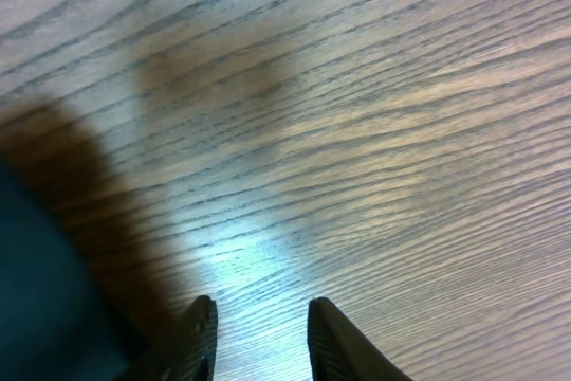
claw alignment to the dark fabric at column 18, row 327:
Left 3.6 inches; down 1.2 inches.
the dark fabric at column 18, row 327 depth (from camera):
5.0 inches.
